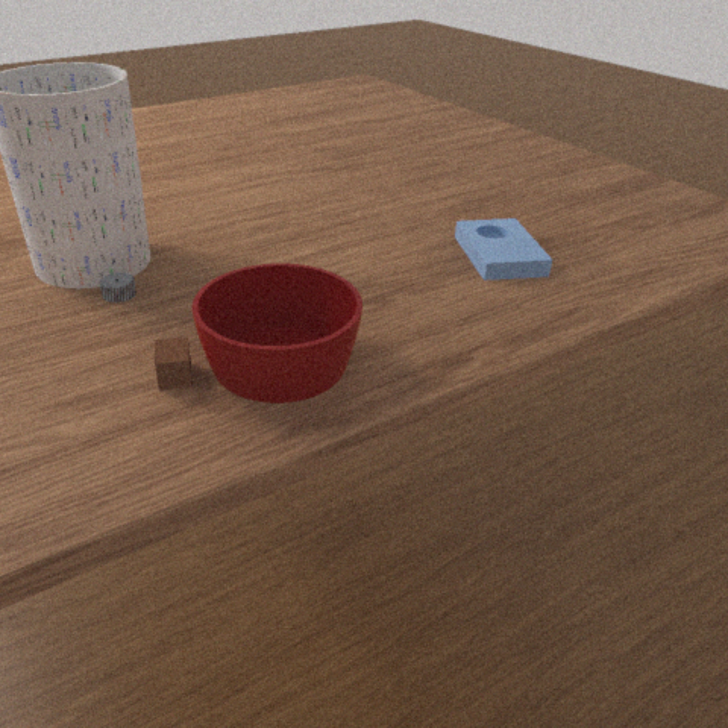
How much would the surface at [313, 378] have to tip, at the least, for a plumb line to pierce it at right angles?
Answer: ~77 degrees
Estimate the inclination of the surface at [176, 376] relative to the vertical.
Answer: ~0 degrees
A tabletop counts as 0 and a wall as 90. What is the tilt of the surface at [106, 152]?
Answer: ~89 degrees
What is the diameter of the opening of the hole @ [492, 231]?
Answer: ~0.04 metres
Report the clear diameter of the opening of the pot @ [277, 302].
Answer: ~0.14 metres
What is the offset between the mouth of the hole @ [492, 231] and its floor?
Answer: ~0.01 metres
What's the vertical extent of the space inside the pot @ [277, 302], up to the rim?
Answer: ~0.06 metres
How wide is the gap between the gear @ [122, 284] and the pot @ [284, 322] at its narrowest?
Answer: ~0.13 metres
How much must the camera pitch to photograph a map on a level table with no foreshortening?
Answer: ~55 degrees
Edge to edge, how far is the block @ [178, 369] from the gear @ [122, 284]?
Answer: ~0.13 metres
